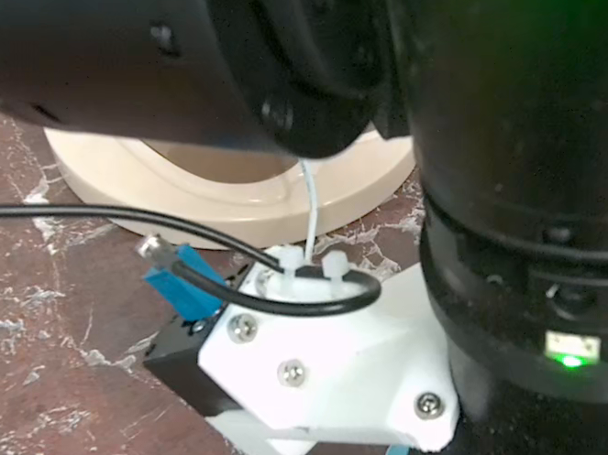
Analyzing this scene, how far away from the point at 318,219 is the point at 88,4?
0.240 metres

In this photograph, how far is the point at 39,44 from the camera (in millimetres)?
93

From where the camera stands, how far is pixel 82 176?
33.7 centimetres

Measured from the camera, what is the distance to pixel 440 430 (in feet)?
0.395

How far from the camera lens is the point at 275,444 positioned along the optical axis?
15.7 centimetres

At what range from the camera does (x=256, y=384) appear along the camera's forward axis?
0.145m

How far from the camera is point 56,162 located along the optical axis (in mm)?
374

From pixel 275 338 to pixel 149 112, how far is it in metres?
0.069

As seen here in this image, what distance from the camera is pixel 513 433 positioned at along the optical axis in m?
0.103

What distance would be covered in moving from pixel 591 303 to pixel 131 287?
26.7 cm

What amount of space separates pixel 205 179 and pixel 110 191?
0.046 meters

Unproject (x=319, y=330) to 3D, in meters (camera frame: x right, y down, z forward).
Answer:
(0.005, 0.023, 0.144)

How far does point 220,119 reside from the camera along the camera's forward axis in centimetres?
8.7

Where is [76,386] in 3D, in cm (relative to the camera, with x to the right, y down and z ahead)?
(-9.3, 6.5, 27.9)

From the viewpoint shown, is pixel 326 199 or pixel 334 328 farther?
pixel 326 199

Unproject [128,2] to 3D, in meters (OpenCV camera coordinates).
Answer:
(-0.019, -0.024, 0.081)

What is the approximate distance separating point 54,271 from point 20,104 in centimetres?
23.1

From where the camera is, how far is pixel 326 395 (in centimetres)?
13.8

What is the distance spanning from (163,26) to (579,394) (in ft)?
0.237
